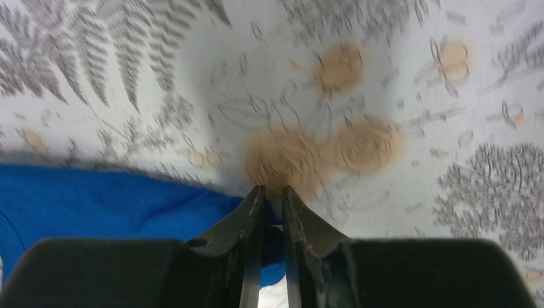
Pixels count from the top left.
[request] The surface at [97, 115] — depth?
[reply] About 15.1cm.
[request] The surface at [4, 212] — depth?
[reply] About 18.4cm.
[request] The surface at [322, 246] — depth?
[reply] About 7.2cm.
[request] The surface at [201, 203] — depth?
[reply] About 15.8cm.
